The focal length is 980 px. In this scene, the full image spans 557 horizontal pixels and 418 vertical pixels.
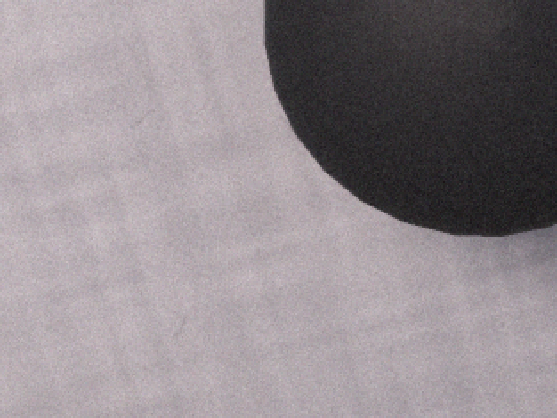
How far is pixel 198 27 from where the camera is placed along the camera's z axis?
0.611ft

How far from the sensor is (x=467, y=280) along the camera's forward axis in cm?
19.5

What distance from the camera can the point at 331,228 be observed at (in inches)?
7.65

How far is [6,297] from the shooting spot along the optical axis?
20.3 centimetres

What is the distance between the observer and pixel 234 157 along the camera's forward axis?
0.192 meters

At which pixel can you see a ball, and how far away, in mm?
(484, 16), 117 mm
